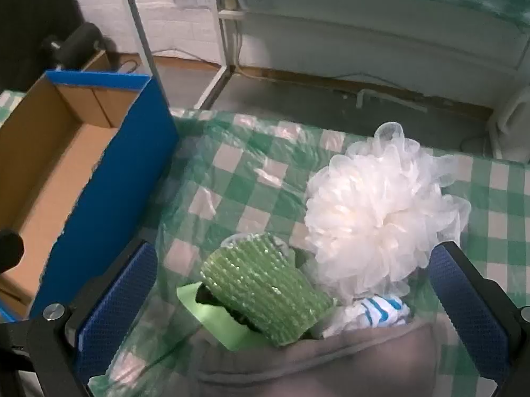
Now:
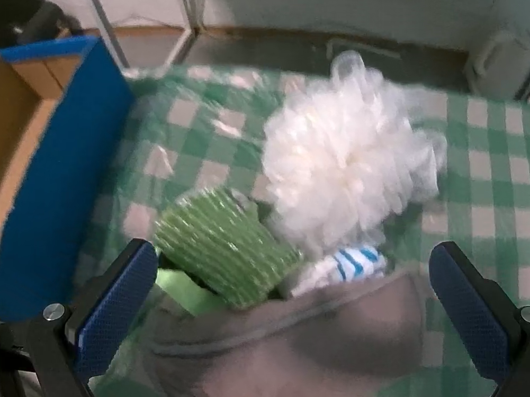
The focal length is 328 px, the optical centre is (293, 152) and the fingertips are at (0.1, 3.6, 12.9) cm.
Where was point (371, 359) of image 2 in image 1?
[389, 395]
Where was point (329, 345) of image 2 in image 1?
[353, 382]
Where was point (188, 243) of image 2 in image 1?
[235, 284]
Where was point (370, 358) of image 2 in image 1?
[389, 394]
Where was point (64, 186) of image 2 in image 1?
[110, 216]
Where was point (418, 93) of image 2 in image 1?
[448, 160]
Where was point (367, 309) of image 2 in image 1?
[389, 352]
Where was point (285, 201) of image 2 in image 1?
[325, 253]
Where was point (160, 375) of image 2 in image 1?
out of view
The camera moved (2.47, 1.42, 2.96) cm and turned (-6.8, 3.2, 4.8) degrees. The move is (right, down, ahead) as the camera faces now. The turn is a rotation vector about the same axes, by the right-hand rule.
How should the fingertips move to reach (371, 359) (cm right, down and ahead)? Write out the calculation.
Same point in image 1: (389, 395)
Lens distortion: too large to triangulate
Estimated depth ≈ 20.0 cm
Right of the camera ≈ 5.7 cm
Down from the camera ≈ 15.2 cm
Offset = (right, down, depth) - fingertips = (5.7, 15.2, 20.0) - (0.1, 3.6, 12.9) = (5.6, 11.6, 7.1) cm
If I closed now, would that point be between the fingertips? no
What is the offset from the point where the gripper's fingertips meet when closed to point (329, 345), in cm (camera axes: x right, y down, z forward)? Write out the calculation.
Same point in image 1: (353, 382)
Lens distortion: too large to triangulate
Estimated depth ≈ 19.7 cm
Right of the camera ≈ 2.5 cm
Down from the camera ≈ 13.4 cm
Offset = (right, down, depth) - fingertips = (2.5, 13.4, 19.7) - (0.1, 3.6, 12.9) = (2.4, 9.8, 6.8) cm
If I closed now, would that point be between the fingertips? no
